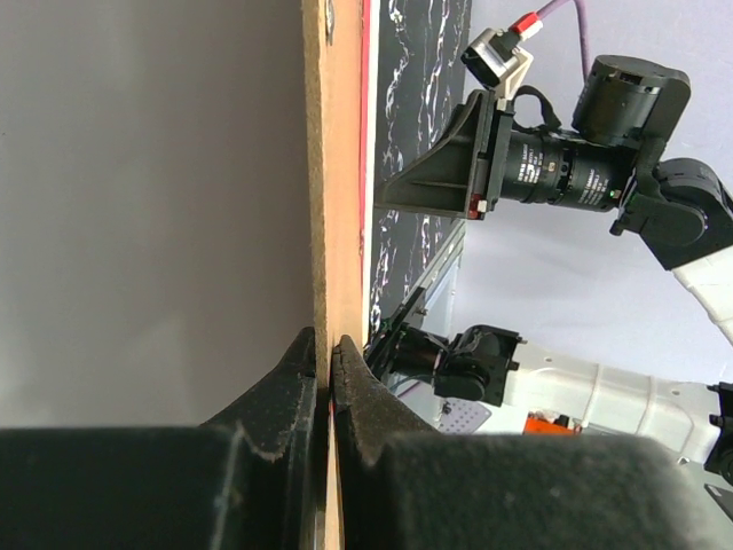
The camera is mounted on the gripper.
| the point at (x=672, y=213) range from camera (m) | 0.397 |
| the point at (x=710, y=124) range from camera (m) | 0.617 |
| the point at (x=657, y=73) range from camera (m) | 0.373 |
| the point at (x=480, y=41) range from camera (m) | 0.417 |
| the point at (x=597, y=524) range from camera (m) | 0.031 |
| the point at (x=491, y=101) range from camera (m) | 0.389 |
